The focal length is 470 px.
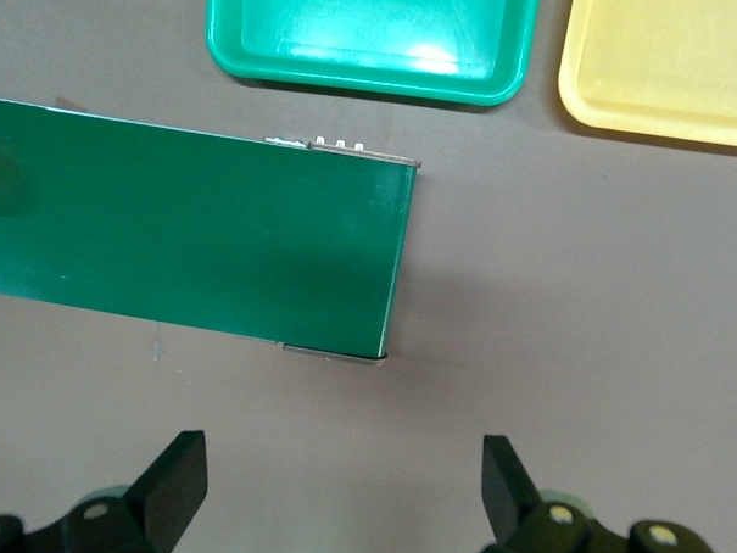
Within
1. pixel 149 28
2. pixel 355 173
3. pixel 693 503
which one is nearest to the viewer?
pixel 355 173

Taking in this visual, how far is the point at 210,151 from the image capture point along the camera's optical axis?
0.341 metres

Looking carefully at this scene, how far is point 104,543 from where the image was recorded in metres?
0.097

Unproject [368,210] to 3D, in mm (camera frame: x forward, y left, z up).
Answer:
(345, 0, 48)

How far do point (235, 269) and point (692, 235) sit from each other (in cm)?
38.4

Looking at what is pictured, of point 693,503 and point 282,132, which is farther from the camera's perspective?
point 693,503

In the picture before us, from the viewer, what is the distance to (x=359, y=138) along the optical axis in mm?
402

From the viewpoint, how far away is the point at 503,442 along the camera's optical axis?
13.9cm

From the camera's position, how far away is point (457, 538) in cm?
48.0

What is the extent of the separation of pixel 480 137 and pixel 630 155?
0.127 m

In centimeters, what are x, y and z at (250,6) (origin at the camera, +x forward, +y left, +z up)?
(38.5, 9.7, 22.1)

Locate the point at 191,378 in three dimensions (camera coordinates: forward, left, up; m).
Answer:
(0.461, 0.171, -0.099)

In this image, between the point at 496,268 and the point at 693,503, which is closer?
the point at 496,268

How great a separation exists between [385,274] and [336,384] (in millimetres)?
149

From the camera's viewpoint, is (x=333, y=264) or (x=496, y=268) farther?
(x=496, y=268)

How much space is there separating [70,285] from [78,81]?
182mm

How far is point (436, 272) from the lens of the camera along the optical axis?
1.383 feet

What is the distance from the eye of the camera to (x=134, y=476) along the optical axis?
49.0cm

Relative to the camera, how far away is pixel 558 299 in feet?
1.374

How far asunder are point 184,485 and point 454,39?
37.1 centimetres

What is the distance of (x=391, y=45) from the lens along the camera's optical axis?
1.257ft

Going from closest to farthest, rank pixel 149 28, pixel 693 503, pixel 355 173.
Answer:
1. pixel 355 173
2. pixel 149 28
3. pixel 693 503

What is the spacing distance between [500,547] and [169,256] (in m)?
0.329
